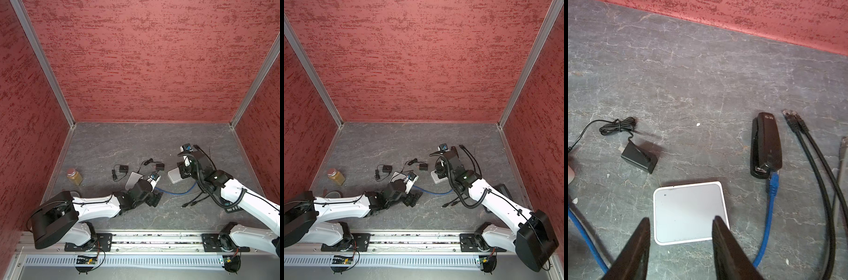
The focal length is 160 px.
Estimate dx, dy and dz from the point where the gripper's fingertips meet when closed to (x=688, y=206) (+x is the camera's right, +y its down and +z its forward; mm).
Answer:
(-10, 41, 134)

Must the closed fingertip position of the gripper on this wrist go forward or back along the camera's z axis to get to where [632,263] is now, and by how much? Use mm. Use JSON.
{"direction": "back", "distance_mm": 35}

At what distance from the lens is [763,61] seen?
15.53 inches

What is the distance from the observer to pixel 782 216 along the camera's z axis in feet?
0.882

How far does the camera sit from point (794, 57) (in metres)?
0.411

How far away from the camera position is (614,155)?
256mm

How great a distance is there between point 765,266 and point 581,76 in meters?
0.472

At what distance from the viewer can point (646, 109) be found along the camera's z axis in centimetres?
29.9

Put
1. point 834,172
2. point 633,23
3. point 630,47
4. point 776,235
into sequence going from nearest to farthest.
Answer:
point 776,235
point 834,172
point 630,47
point 633,23

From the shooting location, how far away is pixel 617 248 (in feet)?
0.687

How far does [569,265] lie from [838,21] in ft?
2.169

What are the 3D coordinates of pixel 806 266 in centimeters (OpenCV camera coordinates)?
(13.0, 16.3, 24.9)

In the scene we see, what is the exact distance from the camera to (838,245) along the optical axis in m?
0.267

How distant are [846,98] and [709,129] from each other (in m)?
0.295

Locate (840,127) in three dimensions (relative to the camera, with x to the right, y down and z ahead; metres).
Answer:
(0.245, -0.022, 0.349)

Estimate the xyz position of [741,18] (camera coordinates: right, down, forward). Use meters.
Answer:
(0.083, -0.295, 0.423)

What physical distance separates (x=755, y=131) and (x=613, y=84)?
0.304m

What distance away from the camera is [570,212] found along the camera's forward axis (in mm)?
202

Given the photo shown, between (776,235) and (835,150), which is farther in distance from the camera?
(835,150)

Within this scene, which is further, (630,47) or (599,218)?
(630,47)

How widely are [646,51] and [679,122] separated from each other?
0.201 metres

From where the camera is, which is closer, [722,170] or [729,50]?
[722,170]

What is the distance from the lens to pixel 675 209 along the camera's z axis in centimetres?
22.3

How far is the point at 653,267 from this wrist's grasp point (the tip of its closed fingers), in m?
0.175

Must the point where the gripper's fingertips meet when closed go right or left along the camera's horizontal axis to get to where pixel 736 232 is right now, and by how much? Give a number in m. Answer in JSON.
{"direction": "right", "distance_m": 0.058}

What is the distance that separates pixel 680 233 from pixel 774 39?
473mm

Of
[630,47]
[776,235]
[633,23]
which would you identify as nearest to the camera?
[776,235]
